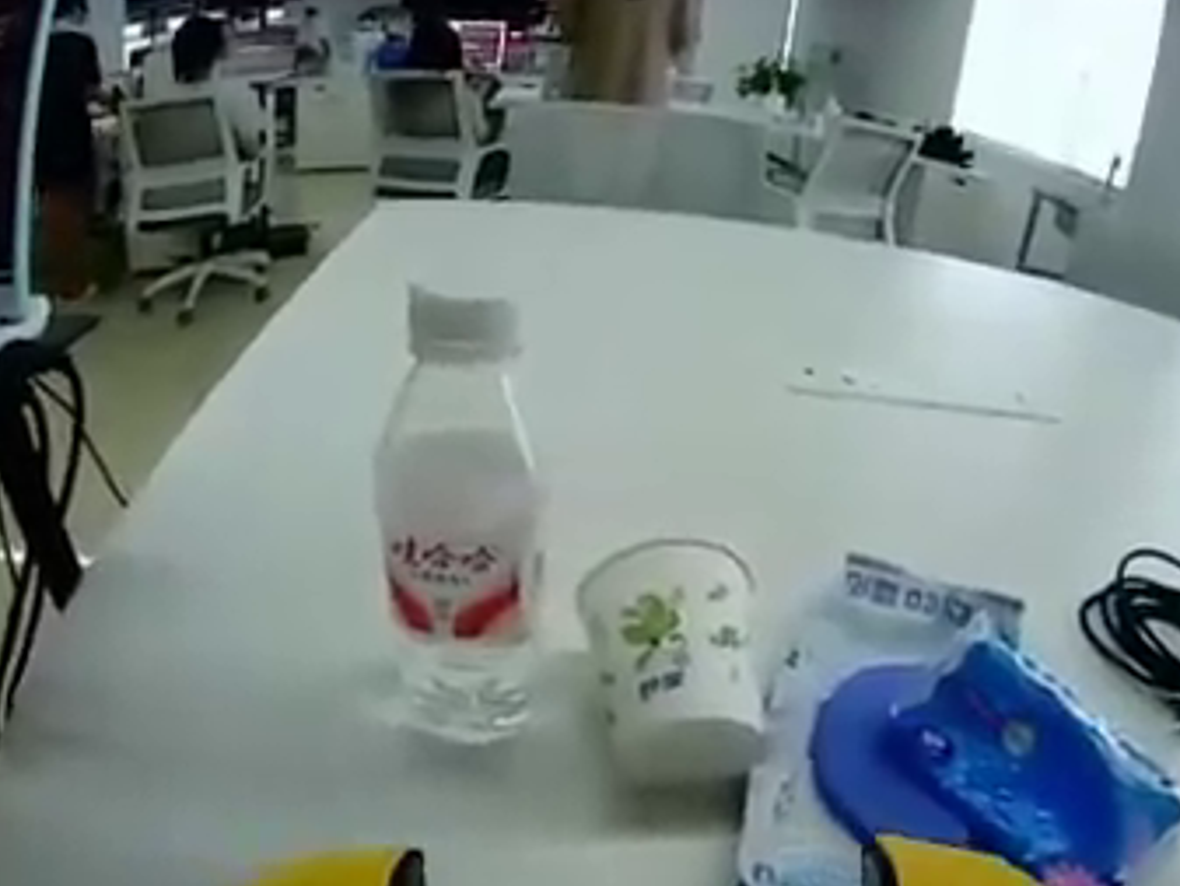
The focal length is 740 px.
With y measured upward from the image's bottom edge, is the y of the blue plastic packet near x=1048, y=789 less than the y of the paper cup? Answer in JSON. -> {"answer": "yes"}
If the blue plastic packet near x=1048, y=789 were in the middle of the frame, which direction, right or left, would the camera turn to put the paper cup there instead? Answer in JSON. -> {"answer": "left"}
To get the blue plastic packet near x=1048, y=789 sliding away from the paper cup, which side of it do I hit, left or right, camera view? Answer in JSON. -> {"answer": "left"}
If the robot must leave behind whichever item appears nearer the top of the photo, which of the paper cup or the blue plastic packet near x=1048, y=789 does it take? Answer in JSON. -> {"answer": "the blue plastic packet"}
